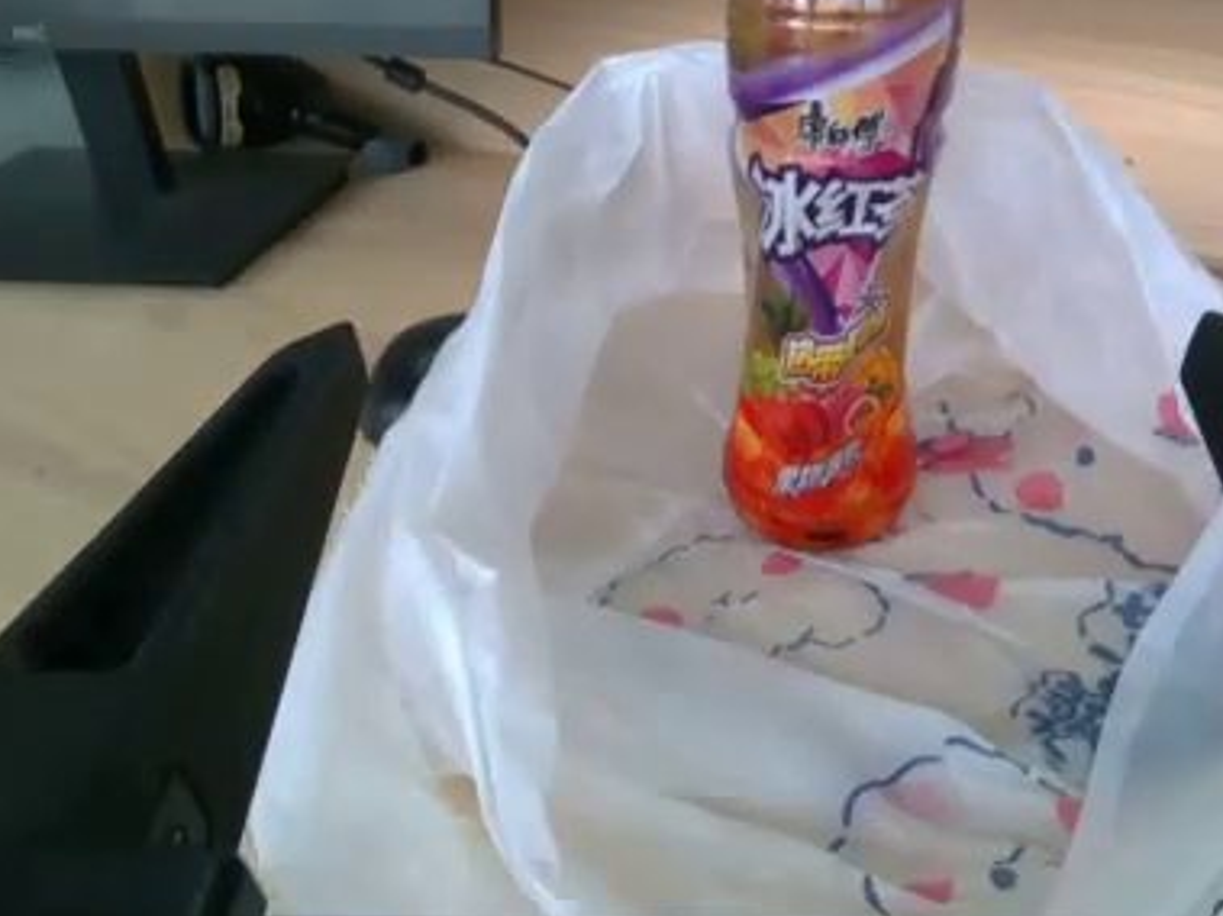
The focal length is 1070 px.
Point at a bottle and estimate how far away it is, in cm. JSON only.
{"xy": [830, 201], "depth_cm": 28.9}
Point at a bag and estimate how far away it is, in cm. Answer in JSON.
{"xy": [614, 753], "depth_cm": 26.4}
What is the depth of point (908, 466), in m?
0.352
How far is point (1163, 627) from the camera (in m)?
0.291
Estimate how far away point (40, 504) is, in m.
0.379
